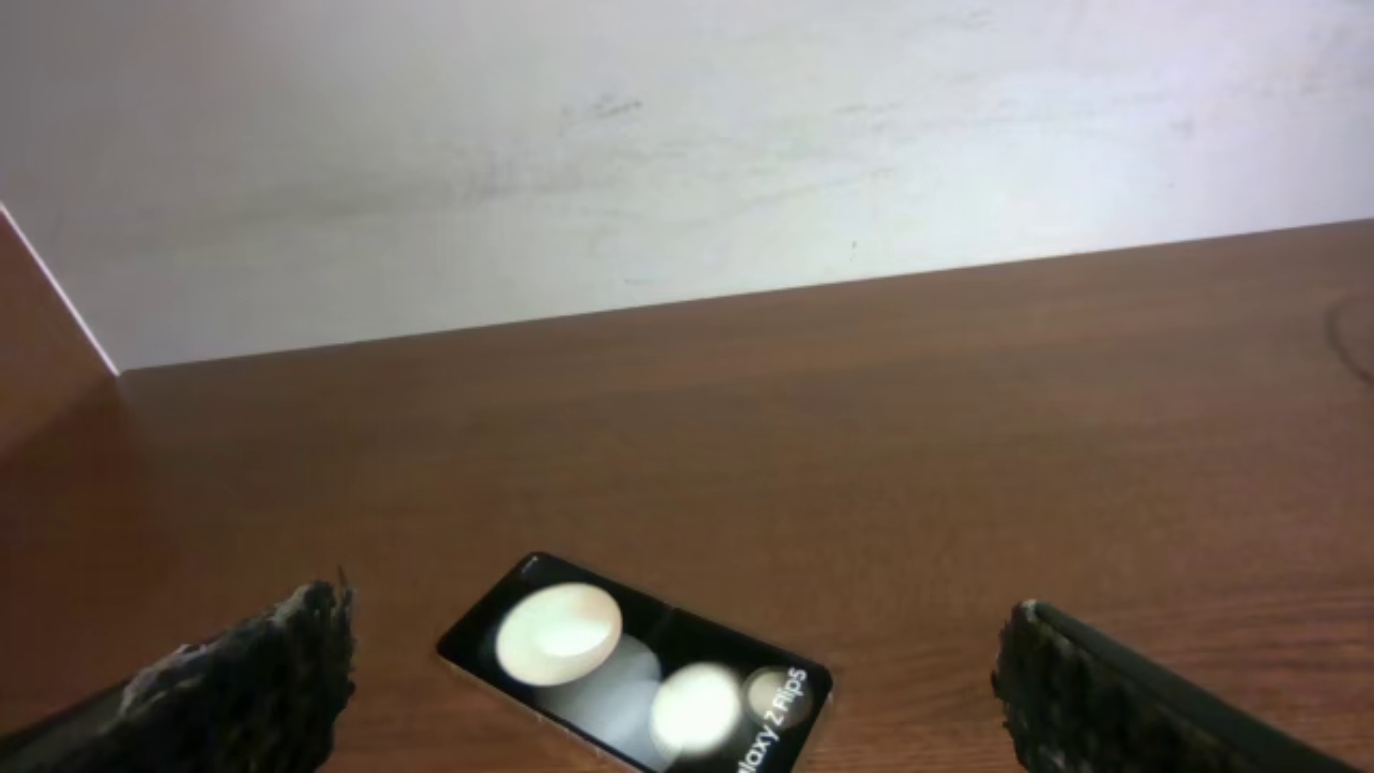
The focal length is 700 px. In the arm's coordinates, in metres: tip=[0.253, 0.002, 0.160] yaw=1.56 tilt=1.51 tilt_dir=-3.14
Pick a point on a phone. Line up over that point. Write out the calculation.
Phone: pixel (683, 696)
Where the gripper would land: below the image
Gap right in the image ≈ -0.026 m
Gap up in the image ≈ 0.113 m
Image right, in the arm's axes = (cos(yaw), sin(yaw)) = (cos(1.56), sin(1.56)) = (0.011, 1.000)
Image up, in the arm's axes = (-sin(yaw), cos(yaw)) = (-1.000, 0.011)
Move = gap right × image right + gap up × image up = -0.026 × (0.011, 1.000) + 0.113 × (-1.000, 0.011) = (-0.113, -0.025) m
Target = tip + move = (0.253, 0.002) + (-0.113, -0.025) = (0.140, -0.023) m
Distance to move = √((-0.113)² + (-0.025)²) = 0.116 m
Lined up before moving (within 0.02 m)? 0.116 ≥ 0.02, so no
